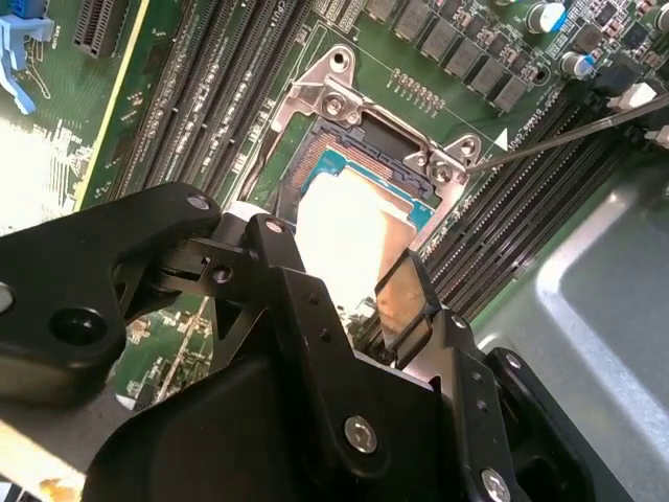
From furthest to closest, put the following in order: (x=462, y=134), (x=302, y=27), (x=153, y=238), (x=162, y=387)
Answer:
(x=162, y=387) → (x=462, y=134) → (x=302, y=27) → (x=153, y=238)

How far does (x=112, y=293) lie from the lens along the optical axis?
0.07 meters

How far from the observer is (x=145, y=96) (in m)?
0.13

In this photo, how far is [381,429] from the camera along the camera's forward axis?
2.61 inches

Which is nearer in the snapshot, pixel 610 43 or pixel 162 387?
pixel 610 43

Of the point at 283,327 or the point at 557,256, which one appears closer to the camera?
the point at 283,327

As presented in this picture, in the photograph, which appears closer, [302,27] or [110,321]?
[110,321]

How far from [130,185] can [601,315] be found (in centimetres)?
18.0

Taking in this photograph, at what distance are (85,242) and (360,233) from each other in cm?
8.8

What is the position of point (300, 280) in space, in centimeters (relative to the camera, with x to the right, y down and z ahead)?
(-0.7, 0.7, 9.0)

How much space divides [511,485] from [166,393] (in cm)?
18.2

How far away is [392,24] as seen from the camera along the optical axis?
0.424 feet

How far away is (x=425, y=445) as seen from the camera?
77 millimetres

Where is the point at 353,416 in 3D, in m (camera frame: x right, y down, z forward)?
(0.003, 0.026, 0.065)

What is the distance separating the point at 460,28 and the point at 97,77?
0.12 metres

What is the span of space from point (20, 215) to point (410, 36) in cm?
15.6

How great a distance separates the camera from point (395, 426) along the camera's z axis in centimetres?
7.8

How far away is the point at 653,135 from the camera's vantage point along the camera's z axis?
0.14 metres

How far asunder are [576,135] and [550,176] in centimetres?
4.8

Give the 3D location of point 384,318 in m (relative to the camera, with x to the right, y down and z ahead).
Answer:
(0.018, 0.024, 0.145)

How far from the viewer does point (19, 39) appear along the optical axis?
0.385ft

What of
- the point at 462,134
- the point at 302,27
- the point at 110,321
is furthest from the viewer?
the point at 462,134

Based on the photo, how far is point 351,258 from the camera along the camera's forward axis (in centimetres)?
14.8
